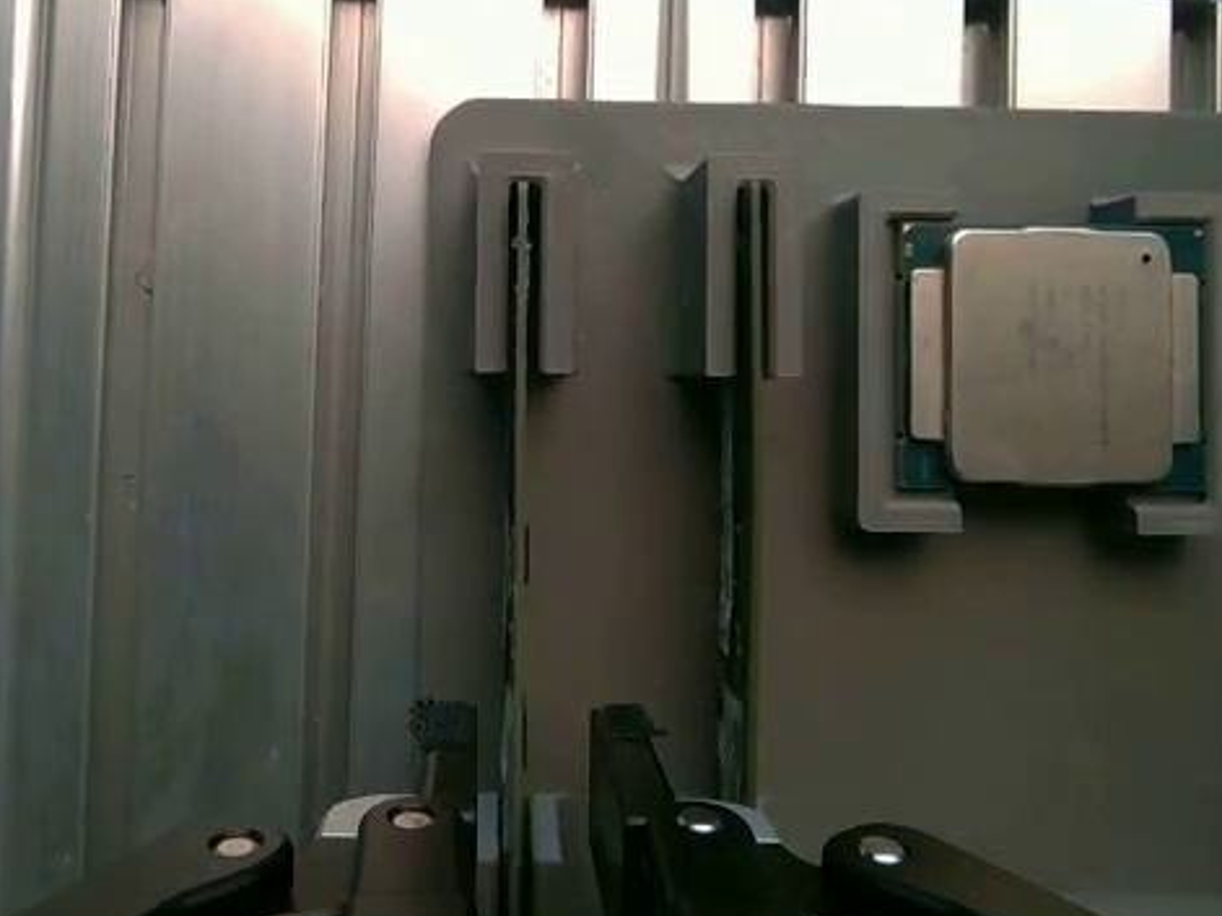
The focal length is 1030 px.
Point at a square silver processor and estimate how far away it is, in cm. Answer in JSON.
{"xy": [1062, 312], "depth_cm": 16.8}
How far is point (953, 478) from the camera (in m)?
0.17
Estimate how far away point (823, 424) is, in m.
0.18
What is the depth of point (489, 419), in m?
0.18
